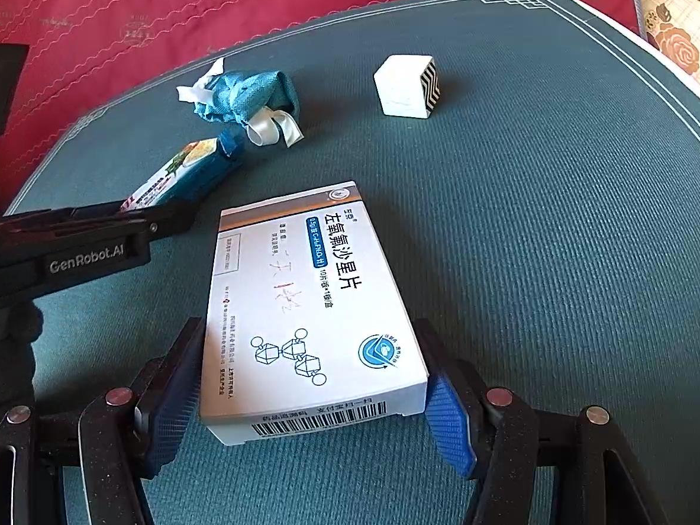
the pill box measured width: 62 mm.
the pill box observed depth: 112 mm.
